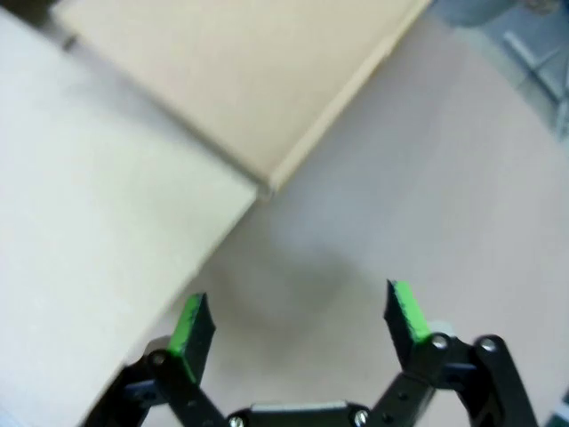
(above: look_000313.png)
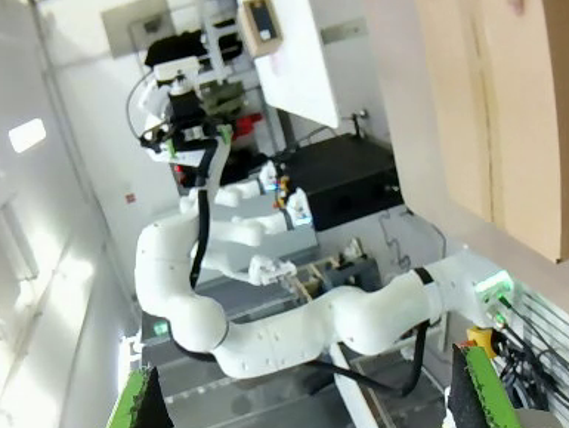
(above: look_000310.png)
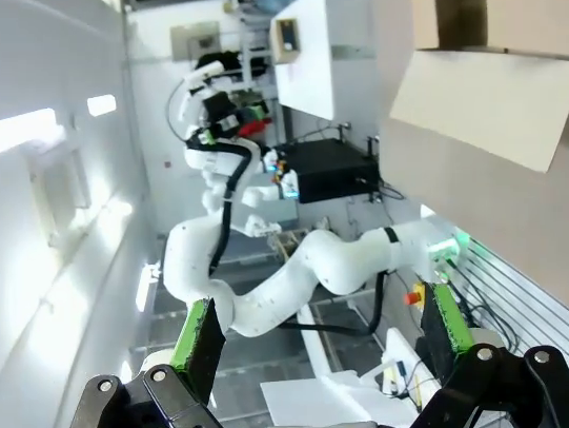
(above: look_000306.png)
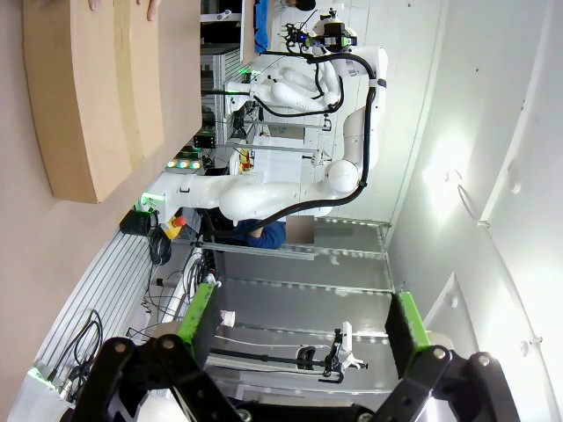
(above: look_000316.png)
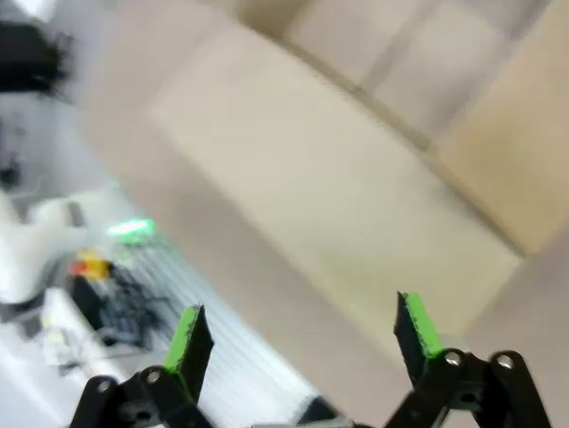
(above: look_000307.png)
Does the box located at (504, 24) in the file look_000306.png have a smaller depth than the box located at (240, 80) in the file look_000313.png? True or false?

False

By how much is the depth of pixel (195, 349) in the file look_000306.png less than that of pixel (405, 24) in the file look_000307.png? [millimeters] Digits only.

207

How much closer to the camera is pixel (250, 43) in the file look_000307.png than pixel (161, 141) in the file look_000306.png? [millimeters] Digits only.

5880

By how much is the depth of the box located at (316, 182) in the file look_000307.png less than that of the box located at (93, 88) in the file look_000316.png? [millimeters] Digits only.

89

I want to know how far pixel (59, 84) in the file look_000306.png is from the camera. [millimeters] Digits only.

3086

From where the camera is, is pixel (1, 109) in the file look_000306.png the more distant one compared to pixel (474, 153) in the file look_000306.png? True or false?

True

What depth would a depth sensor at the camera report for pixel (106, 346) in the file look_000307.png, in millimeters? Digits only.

859

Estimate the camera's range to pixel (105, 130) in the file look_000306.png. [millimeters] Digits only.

4528

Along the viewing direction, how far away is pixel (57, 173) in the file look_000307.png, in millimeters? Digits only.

2193

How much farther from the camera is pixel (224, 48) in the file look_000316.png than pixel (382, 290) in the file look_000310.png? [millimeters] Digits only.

874

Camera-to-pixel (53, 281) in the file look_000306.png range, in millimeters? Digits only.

2622

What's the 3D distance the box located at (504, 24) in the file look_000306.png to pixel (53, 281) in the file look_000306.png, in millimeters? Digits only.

3160

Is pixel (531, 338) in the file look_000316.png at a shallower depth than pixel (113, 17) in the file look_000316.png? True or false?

False

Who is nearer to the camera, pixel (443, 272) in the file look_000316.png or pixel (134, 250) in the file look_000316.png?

pixel (134, 250) in the file look_000316.png

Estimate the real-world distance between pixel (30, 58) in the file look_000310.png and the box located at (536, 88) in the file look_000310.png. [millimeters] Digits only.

5919

